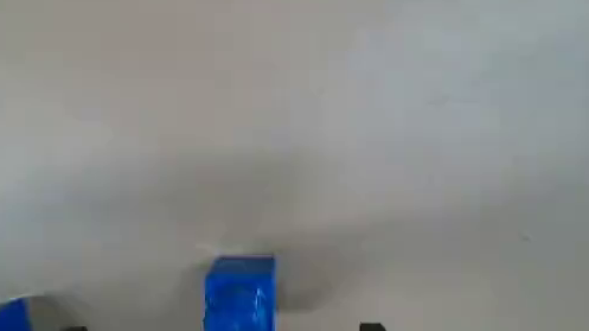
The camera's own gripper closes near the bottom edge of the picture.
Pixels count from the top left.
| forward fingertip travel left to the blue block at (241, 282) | 6 cm |
